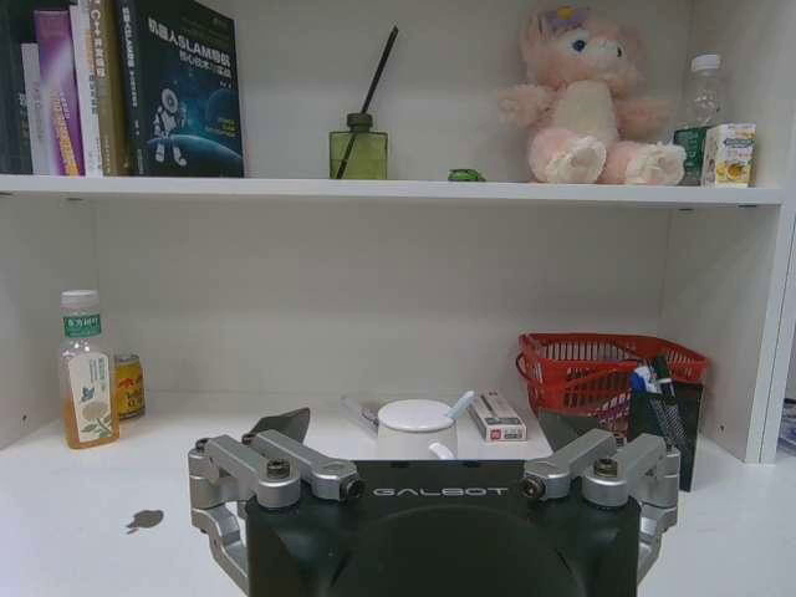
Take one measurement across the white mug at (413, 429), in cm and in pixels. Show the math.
Actual size ≈ 7.6 cm
Edge pixels: (378, 429), (454, 429)
Apparent size = 454 - 378 = 76 px
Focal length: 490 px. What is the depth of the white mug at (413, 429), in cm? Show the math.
Distance from the camera = focal length × actual size / apparent size = 490 × 7.6 / 76 = 49.0 cm
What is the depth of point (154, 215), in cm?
77.6
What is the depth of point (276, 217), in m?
0.78
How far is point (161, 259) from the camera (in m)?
0.79
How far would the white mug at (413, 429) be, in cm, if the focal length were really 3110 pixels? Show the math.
Distance from the camera = focal length × actual size / apparent size = 3110 × 7.6 / 76 = 311.0 cm
